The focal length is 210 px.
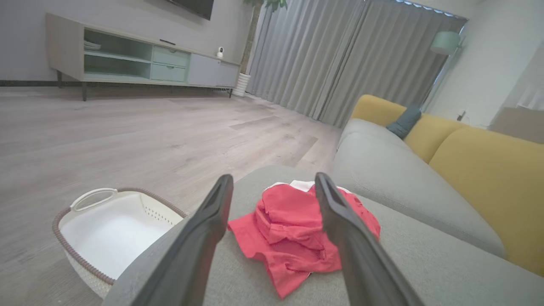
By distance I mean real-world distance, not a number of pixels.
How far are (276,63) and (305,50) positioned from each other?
58.5 cm

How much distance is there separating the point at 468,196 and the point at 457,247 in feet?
2.49

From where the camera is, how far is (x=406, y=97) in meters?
3.32

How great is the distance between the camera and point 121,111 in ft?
4.92

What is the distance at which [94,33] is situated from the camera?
1.42 meters

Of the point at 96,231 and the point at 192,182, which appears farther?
the point at 192,182

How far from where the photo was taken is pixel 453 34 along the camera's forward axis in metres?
2.50

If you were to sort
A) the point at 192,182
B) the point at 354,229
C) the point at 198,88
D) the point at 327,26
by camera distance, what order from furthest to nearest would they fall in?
the point at 327,26 > the point at 198,88 > the point at 192,182 > the point at 354,229

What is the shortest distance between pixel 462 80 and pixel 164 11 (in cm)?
330.5

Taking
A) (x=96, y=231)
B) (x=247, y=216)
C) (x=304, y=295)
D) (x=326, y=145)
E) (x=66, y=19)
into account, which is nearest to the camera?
(x=304, y=295)

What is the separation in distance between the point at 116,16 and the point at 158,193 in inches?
70.99

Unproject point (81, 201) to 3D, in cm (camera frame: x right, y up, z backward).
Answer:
(-48.6, -10.0, -51.0)

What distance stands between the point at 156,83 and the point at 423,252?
223.6cm

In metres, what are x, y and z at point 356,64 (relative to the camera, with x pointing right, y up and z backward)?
(1.428, 1.648, -3.462)

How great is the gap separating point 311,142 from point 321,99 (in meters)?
1.77

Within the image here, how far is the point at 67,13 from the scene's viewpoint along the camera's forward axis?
138.1 centimetres

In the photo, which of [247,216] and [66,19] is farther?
[66,19]

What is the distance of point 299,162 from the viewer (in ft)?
5.47

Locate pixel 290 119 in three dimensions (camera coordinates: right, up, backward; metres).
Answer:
(0.284, 0.650, -3.126)

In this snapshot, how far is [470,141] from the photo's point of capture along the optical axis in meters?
1.15

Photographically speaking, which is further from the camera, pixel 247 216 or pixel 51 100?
pixel 51 100

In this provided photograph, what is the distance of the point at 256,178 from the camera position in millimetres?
484

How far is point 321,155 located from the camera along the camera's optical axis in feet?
6.57
